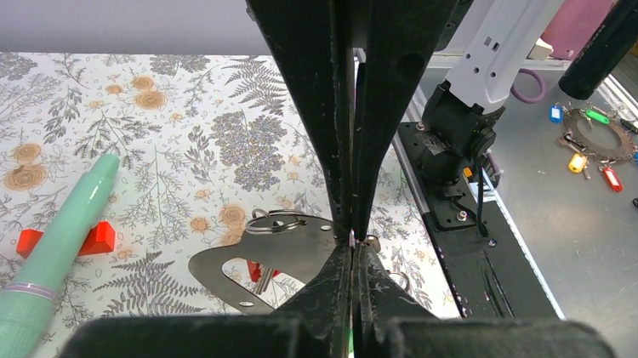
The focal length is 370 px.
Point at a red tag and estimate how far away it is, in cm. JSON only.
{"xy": [609, 174], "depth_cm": 61.3}
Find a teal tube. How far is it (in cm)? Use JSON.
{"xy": [28, 293], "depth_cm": 32.0}
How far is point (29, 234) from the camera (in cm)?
36.4
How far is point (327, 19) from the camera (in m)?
0.082
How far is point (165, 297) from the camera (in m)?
0.378
